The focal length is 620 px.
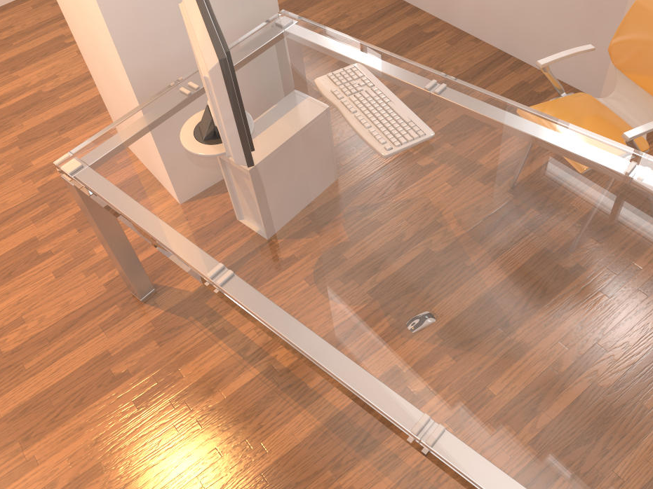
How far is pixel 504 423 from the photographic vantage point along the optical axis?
1324 mm

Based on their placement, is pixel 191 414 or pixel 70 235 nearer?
pixel 191 414

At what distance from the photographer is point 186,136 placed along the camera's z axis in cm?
202

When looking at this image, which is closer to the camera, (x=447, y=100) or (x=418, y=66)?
(x=447, y=100)

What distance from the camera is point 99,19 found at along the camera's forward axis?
2.21 metres

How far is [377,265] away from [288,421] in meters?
0.83

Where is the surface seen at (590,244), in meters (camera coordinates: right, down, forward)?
(0.68, 0.00, 1.60)

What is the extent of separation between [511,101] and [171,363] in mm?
1538

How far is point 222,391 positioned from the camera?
7.44 ft

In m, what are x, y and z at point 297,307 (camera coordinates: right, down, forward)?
(-0.07, 0.16, 1.57)

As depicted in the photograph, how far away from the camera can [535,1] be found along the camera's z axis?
3.06 meters

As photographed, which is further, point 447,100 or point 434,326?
point 447,100

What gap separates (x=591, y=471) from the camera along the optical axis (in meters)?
1.25

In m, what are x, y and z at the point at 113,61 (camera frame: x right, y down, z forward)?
(-0.81, -0.70, 2.38)

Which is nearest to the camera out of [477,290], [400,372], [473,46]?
[400,372]

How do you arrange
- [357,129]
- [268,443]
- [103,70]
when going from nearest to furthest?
[357,129] → [268,443] → [103,70]

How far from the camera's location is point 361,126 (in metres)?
1.95

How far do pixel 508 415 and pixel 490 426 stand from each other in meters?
0.05

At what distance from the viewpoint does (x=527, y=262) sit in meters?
1.58

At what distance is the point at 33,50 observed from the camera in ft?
12.9

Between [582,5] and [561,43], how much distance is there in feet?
0.77

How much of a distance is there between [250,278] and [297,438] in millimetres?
761

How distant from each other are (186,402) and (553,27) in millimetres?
2438
